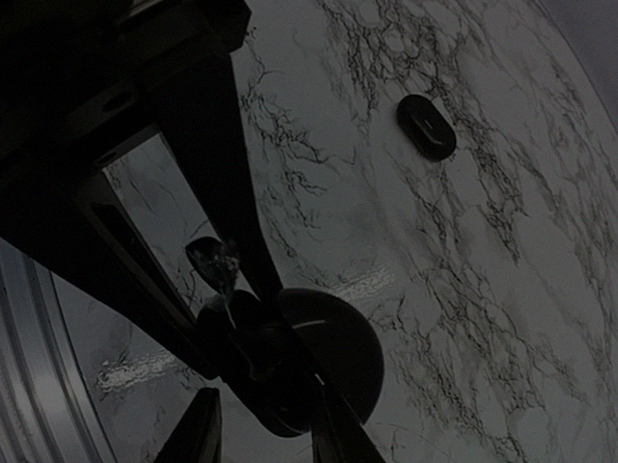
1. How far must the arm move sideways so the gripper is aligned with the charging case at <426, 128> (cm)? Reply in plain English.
From here, 14.4 centimetres to the right.
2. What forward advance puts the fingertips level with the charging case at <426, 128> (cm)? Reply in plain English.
Approx. 26.8 centimetres.
